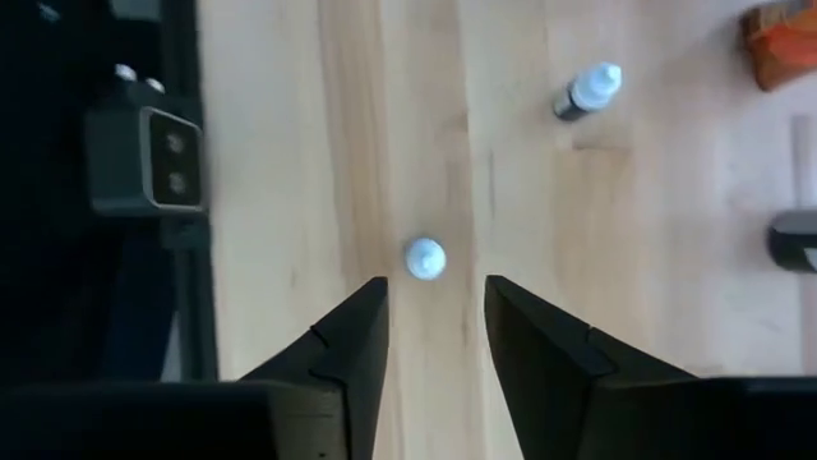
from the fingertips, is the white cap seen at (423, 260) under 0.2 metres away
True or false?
true

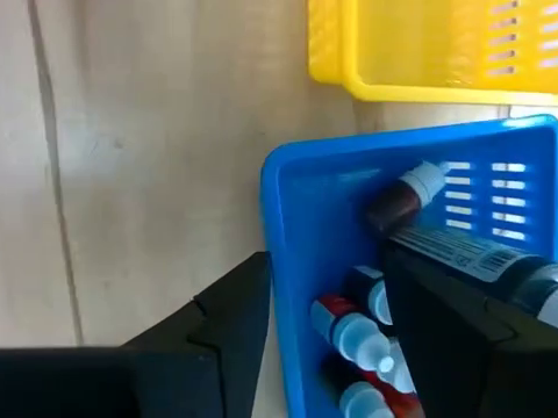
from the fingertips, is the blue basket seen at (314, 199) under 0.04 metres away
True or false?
false

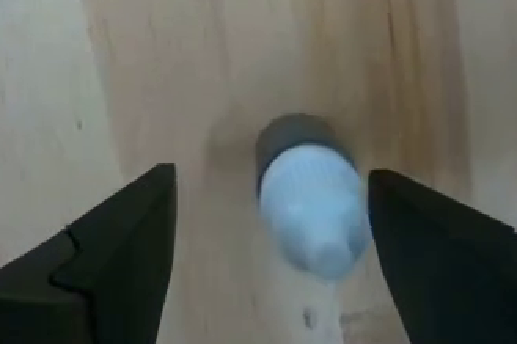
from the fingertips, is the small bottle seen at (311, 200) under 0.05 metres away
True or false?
true

